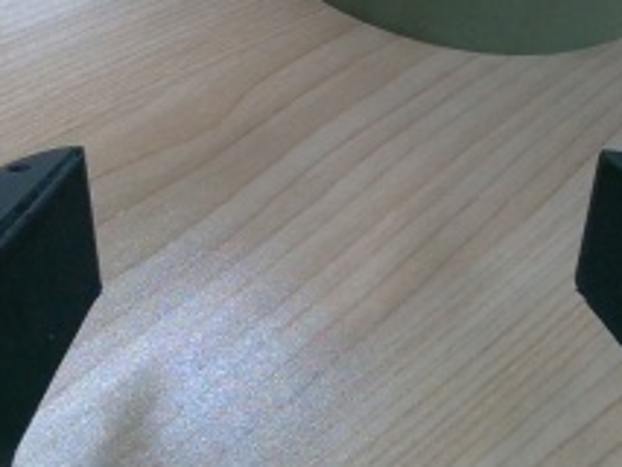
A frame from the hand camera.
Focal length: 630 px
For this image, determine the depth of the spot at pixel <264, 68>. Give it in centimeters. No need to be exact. 18 cm
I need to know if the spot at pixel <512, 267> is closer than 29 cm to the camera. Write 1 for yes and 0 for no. 1
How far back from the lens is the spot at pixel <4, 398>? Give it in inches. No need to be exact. 3 in
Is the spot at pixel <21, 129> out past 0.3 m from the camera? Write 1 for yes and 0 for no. 0
